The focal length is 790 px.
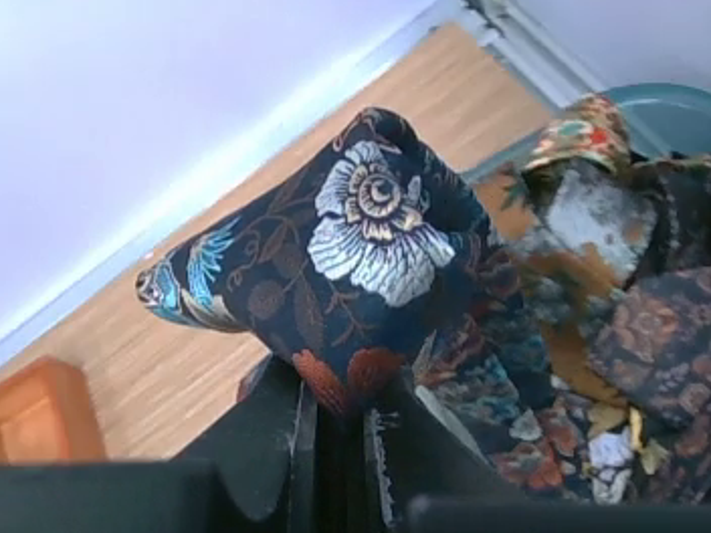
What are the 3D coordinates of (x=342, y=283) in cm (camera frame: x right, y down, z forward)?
(-0.2, 0.2, 10.2)

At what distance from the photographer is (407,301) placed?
0.101 m

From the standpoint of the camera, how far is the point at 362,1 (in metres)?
0.651

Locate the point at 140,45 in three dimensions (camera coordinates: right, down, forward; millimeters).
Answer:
(-157, -162, 572)

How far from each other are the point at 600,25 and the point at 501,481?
52.8 cm

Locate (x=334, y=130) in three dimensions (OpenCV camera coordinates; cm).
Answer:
(-1.8, -11.5, 66.6)

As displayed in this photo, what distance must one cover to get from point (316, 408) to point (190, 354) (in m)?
0.546

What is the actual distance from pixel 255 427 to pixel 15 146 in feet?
1.809

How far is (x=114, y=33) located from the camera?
55.3 centimetres

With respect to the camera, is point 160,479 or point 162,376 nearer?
point 160,479

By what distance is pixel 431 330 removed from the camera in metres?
0.106

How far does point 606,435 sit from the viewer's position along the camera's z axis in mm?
435

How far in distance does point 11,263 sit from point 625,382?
494 mm

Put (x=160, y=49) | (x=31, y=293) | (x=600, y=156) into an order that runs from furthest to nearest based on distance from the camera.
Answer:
(x=31, y=293) → (x=160, y=49) → (x=600, y=156)

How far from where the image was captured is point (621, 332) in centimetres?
41.8

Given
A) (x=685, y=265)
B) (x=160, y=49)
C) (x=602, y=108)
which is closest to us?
(x=685, y=265)

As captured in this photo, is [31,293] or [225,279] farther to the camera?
[31,293]

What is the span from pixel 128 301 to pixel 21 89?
205mm

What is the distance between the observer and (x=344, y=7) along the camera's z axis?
646 millimetres

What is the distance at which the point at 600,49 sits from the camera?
57.4 cm

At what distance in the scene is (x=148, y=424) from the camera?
0.623 metres

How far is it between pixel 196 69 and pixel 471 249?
21.40 inches

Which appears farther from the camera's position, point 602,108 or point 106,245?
point 106,245
